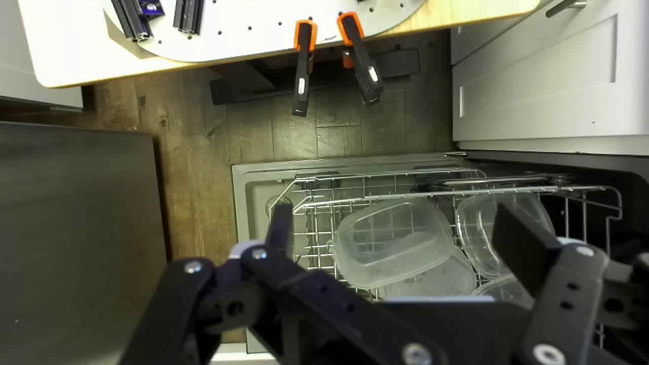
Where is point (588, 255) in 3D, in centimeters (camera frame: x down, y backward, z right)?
(2.2, -11.4, 8.0)

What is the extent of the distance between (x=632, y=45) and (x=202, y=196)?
48.22 inches

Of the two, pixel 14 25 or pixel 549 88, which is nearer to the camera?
pixel 549 88

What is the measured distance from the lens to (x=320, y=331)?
8.4 centimetres

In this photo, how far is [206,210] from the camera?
1.348 m

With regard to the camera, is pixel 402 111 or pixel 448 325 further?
pixel 402 111

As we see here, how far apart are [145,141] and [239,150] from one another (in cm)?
30.2

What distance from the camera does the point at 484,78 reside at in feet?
3.012

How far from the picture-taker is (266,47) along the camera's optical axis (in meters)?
0.502

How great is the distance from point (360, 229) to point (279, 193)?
544 millimetres

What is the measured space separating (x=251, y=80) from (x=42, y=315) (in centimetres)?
68.4

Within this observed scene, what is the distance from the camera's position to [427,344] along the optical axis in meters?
0.072

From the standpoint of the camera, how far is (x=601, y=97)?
0.527 m

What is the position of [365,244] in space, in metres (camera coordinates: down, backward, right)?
(0.111, -0.669, 0.071)

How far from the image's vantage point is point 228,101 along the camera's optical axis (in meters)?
1.210

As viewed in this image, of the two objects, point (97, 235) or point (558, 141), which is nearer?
point (558, 141)

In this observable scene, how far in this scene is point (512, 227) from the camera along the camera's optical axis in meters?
0.147

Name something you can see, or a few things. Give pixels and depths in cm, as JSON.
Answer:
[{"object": "dish rack", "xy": [507, 187], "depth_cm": 64.8}, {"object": "lunch box", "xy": [395, 243], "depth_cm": 66.7}]
